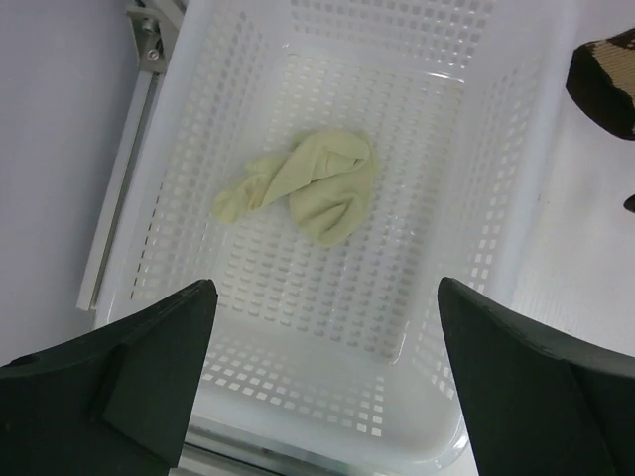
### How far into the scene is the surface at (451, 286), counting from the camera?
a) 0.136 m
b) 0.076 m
a

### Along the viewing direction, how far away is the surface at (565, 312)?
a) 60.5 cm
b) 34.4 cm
b

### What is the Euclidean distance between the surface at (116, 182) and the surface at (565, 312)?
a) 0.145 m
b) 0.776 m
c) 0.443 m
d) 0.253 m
c

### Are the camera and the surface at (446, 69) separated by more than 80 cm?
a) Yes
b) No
b

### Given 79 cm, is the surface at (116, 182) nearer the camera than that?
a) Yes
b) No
a

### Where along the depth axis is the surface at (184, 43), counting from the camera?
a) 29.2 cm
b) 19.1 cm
a

